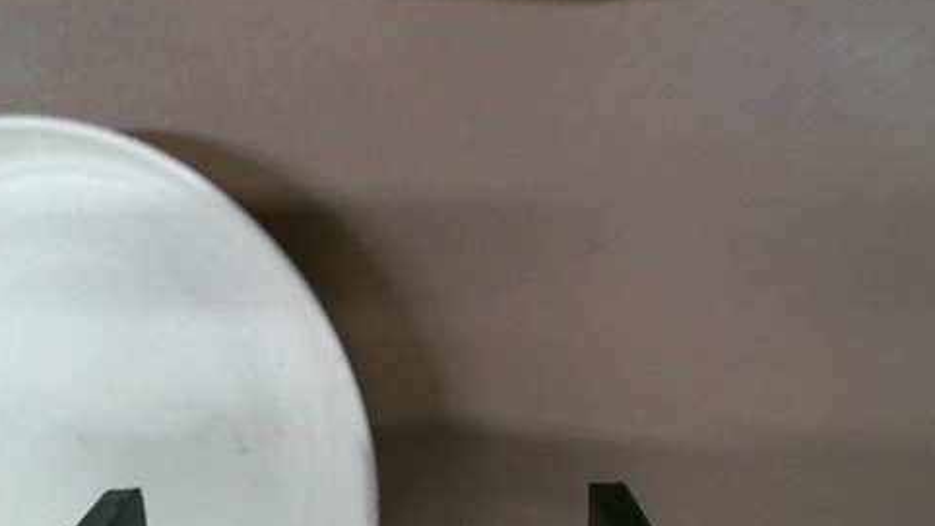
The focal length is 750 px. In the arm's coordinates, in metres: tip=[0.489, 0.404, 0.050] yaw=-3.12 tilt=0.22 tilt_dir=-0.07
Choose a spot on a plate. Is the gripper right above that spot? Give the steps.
Plate: at (45, 319)
Where the gripper would land: (415, 422)
Gap right in the image ≈ -0.112 m
Gap up in the image ≈ 0.026 m
Image right, in the arm's axes = (cos(yaw), sin(yaw)) = (cos(-3.12), sin(-3.12)) = (-1.000, -0.022)
Image up, in the arm's axes = (-sin(yaw), cos(yaw)) = (0.022, -1.000)
Move = gap right * image right + gap up * image up = -0.112 * (-1.000, -0.022) + 0.026 * (0.022, -1.000) = (0.113, -0.024) m
New position = tip + move = (0.489, 0.404) + (0.113, -0.024) = (0.602, 0.380) m
Length of the move = sqrt(0.113^2 + (-0.024)^2) = 0.116 m
Lined up (within 0.02 m)? 0.116 >= 0.02, so no
